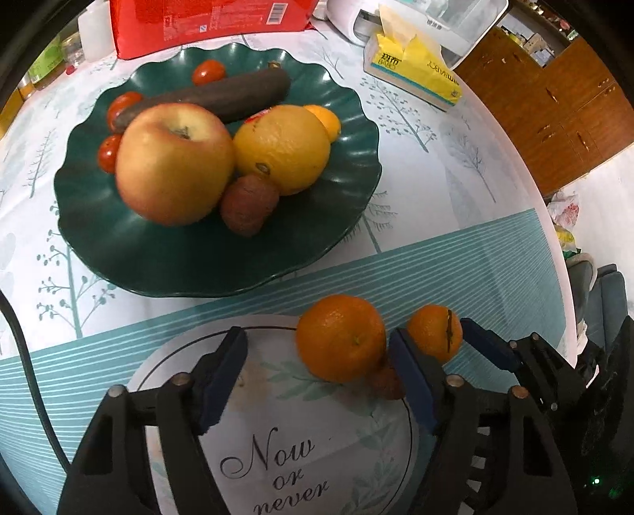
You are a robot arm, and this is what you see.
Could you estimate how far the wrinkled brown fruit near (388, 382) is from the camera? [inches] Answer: 4.5 inches
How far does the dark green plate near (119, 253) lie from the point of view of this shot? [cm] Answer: 9.8 centimetres
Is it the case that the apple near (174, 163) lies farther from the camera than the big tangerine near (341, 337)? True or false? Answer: false
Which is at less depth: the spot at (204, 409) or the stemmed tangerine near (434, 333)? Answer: the spot at (204, 409)
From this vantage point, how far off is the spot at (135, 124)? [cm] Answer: 7.2 centimetres
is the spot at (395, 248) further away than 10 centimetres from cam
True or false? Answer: true
